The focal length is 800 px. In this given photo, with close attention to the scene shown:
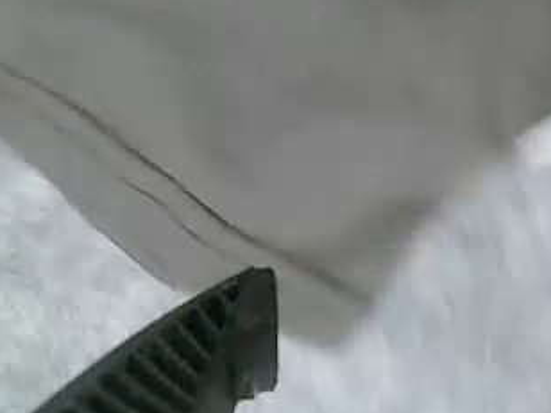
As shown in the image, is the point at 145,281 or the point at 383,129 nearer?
the point at 383,129

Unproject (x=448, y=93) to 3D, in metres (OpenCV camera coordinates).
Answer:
(0.043, -0.028, 0.199)

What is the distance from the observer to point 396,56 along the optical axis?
19.7 centimetres

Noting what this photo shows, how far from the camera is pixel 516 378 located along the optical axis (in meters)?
0.228

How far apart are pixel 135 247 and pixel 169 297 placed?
1.8 centimetres

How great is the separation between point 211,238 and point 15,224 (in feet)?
0.186

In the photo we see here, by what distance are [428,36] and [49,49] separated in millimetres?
97

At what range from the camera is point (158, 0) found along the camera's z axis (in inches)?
7.89

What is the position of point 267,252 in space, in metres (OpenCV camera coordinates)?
(-0.002, 0.013, 0.223)

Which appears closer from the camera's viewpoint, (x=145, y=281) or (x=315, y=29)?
(x=315, y=29)

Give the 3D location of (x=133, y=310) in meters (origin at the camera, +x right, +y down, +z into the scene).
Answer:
(-0.041, 0.030, 0.239)

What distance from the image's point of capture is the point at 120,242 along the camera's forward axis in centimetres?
23.0

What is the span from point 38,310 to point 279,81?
0.335ft

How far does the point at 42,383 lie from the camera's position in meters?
0.254

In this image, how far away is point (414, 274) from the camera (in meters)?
0.220

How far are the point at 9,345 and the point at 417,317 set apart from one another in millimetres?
122

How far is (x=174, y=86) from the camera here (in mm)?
208

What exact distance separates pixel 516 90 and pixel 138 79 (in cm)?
9.6

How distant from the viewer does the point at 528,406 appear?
231 millimetres

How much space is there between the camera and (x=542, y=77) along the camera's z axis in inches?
7.62
